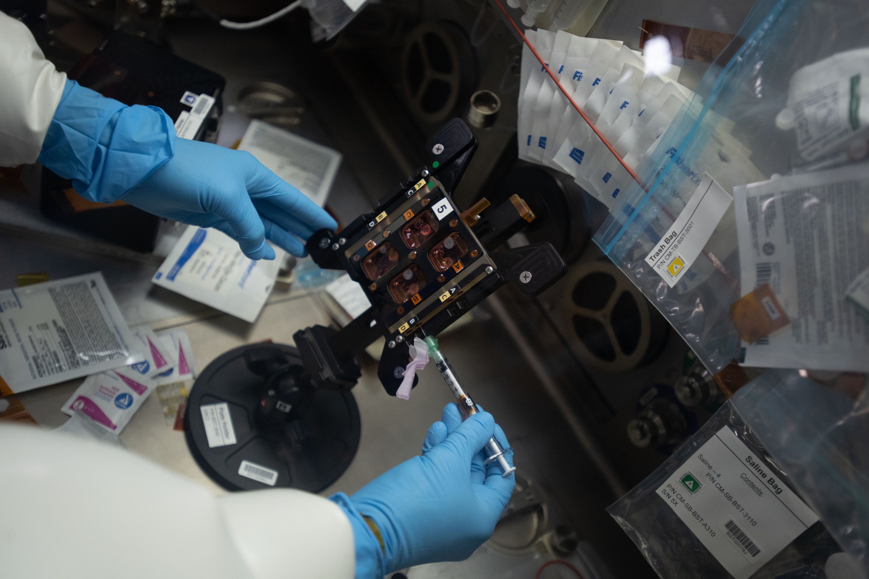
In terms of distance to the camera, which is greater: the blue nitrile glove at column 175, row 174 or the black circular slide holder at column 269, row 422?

I'd go with the black circular slide holder.

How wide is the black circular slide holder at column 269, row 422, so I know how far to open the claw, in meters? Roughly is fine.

I'd say 0.17 m.

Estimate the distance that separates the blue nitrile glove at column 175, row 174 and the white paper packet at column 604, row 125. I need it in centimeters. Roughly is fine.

Estimated: 35 cm.

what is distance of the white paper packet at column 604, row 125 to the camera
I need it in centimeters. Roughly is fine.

Roughly 50 cm.

